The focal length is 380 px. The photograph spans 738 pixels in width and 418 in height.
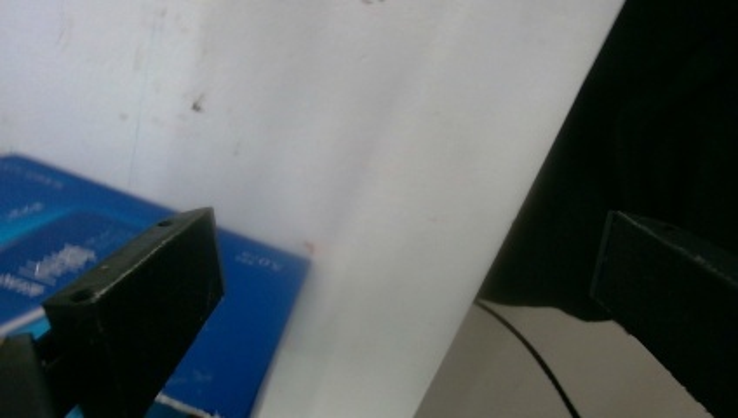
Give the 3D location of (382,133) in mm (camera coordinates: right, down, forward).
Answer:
(9, -56, 280)

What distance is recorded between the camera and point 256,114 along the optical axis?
0.914ft

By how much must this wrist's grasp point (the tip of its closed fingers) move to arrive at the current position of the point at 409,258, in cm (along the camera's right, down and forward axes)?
(2.3, 3.3, 19.5)

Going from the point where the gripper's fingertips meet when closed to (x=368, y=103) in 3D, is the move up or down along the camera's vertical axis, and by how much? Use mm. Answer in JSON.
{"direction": "up", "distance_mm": 84}

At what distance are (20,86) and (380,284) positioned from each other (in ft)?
1.022

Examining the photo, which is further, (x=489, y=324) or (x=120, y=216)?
(x=489, y=324)

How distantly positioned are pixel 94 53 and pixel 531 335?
3.599 ft

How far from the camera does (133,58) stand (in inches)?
10.62

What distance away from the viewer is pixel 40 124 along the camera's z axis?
286mm

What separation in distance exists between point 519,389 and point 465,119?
3.465 feet

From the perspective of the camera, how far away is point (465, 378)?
3.496 ft

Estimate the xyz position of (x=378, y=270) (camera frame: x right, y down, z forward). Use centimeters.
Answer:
(0.8, 5.1, 31.3)

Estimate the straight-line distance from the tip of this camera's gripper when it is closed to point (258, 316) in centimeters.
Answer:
15.5

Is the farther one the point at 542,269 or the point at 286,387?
the point at 542,269

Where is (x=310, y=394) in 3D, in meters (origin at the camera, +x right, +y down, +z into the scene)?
(-0.055, 0.174, 0.353)

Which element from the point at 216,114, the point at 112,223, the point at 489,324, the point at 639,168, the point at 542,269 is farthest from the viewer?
the point at 489,324

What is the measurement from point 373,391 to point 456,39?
11.99 inches

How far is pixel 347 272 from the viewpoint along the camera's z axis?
0.314 metres

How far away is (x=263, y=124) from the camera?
28.1cm

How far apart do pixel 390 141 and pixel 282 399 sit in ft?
0.858

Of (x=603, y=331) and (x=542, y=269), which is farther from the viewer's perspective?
(x=603, y=331)

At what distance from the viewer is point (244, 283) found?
25.7 cm

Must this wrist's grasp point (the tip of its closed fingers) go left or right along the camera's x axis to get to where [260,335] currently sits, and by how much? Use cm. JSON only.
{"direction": "left", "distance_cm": 7.3}

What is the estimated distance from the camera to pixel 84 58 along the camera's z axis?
0.271 meters

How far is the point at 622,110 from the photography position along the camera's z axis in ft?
0.979

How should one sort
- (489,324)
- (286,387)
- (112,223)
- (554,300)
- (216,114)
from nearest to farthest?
(112,223)
(216,114)
(286,387)
(554,300)
(489,324)

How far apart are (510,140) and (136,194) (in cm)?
29.4
